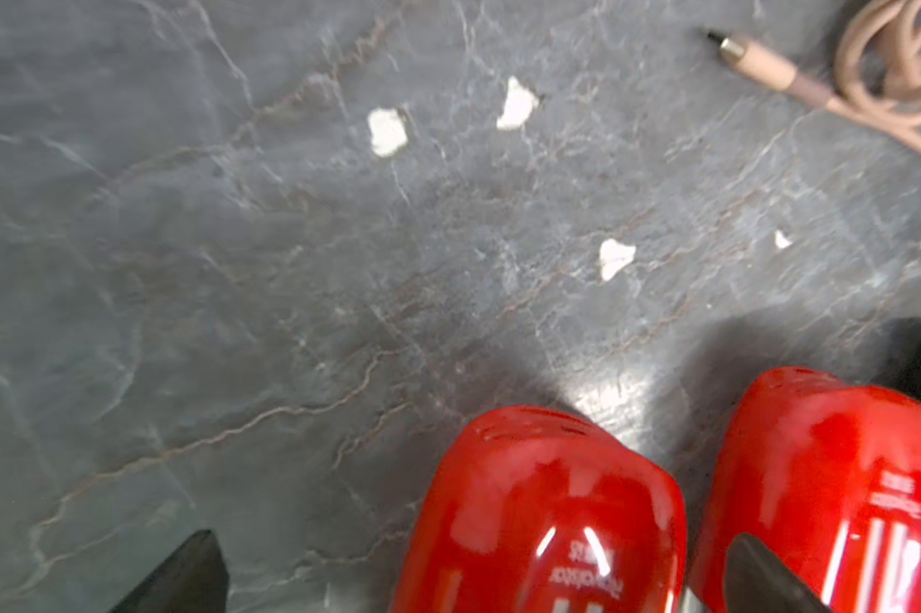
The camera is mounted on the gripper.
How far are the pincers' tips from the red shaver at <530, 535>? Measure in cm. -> 1.1
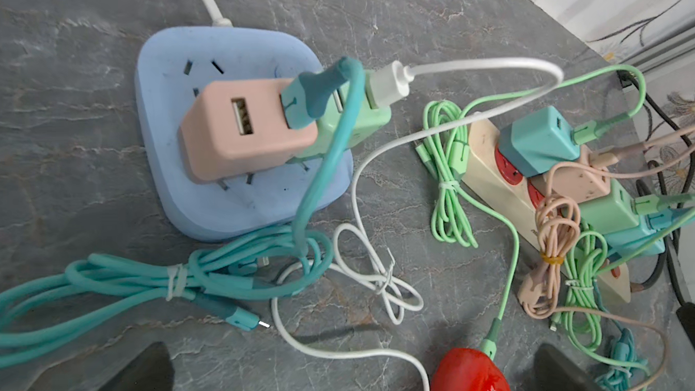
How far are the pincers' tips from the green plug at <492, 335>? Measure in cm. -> 17.4
